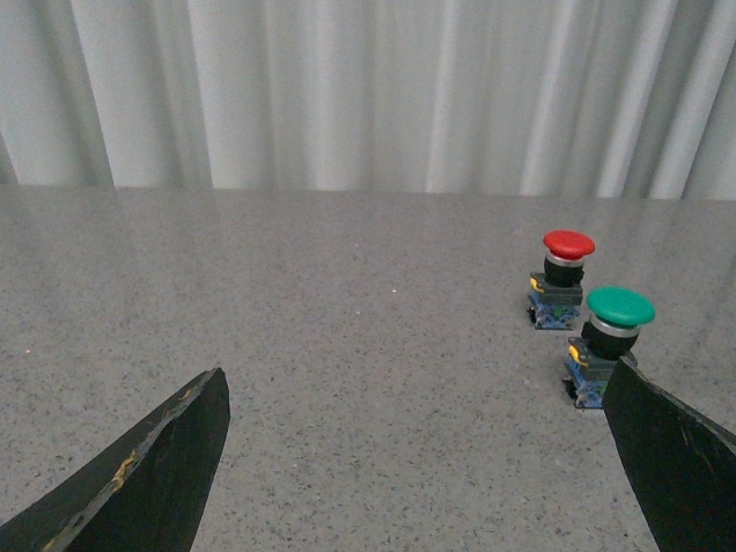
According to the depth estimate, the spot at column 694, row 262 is 50.0 centimetres from the camera.
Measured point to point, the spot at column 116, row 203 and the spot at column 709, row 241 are 76.9 centimetres apart.
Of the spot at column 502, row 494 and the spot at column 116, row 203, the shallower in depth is the spot at column 502, row 494.
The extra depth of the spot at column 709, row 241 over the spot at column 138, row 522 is 48.6 centimetres.
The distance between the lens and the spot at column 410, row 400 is 30.5 centimetres.
